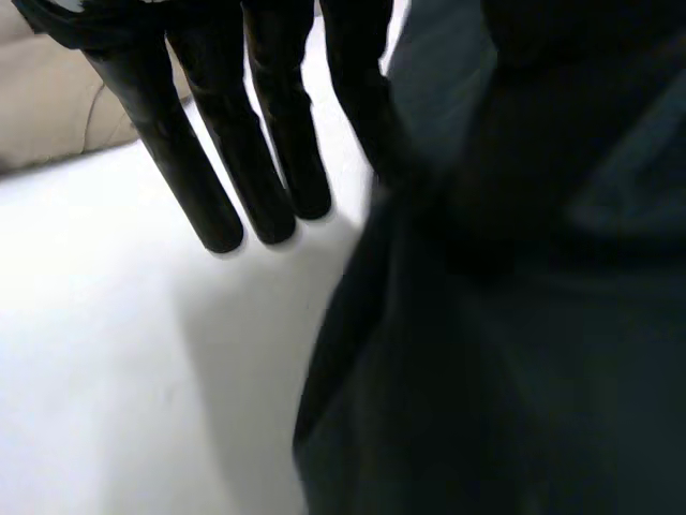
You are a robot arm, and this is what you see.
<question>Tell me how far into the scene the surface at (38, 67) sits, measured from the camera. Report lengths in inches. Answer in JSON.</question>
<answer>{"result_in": 13.1}</answer>
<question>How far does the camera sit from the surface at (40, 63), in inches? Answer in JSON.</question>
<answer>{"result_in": 13.1}</answer>
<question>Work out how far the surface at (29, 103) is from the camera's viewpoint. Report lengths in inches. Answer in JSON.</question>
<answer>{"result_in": 13.0}</answer>
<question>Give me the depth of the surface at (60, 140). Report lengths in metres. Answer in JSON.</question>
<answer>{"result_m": 0.342}</answer>
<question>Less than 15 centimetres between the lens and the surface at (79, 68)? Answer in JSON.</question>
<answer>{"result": false}</answer>
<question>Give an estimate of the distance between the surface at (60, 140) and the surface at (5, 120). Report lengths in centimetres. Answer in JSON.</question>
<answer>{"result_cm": 3.8}</answer>
